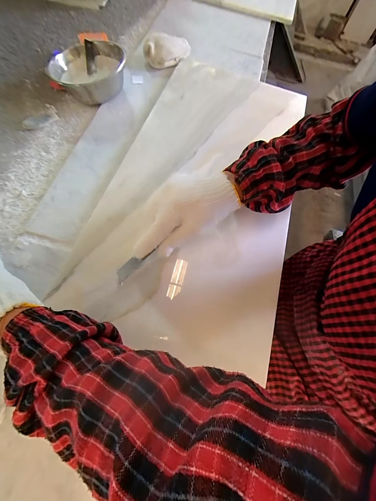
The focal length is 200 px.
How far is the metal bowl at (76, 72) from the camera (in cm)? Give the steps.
Edge pixels: (46, 72), (123, 72)
Real size ≈ 16.0 cm
Size in pixels = 123 - 46 = 77 px
Depth = focal length × real size / size in pixels = 200 × 16.0 / 77 = 41.6 cm
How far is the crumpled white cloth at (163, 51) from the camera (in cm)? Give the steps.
Edge pixels: (143, 51), (190, 51)
Real size ≈ 11.1 cm
Size in pixels = 190 - 143 = 47 px
Depth = focal length × real size / size in pixels = 200 × 11.1 / 47 = 47.2 cm
